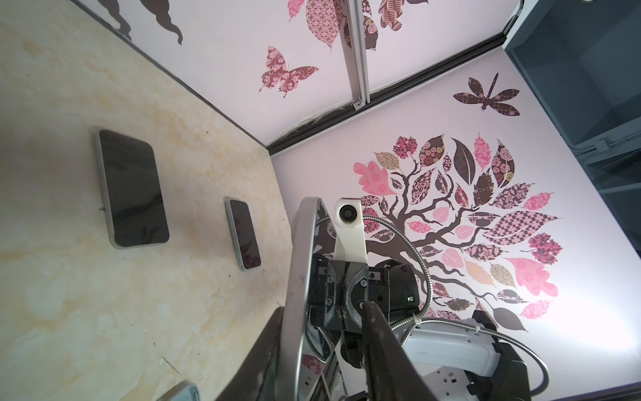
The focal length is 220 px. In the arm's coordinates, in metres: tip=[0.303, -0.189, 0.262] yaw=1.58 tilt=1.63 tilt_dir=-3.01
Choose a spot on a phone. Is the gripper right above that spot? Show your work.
Phone: pixel (239, 218)
Going straight down, the gripper lands: below the image
Gap right in the image ≈ 0.044 m
Gap up in the image ≈ 0.383 m
Image right, in the arm's axes = (cos(yaw), sin(yaw)) = (cos(1.58), sin(1.58)) = (-0.009, 1.000)
Image up, in the arm's axes = (-sin(yaw), cos(yaw)) = (-1.000, -0.009)
Move = gap right · image right + gap up · image up = 0.044 · (-0.009, 1.000) + 0.383 · (-1.000, -0.009) = (-0.383, 0.041) m
New position = tip + move = (0.303, -0.189) + (-0.383, 0.041) = (-0.080, -0.148) m
Distance to move = √((-0.383)² + 0.041²) = 0.385 m
Lined up (within 0.02 m)? 0.385 ≥ 0.02, so no
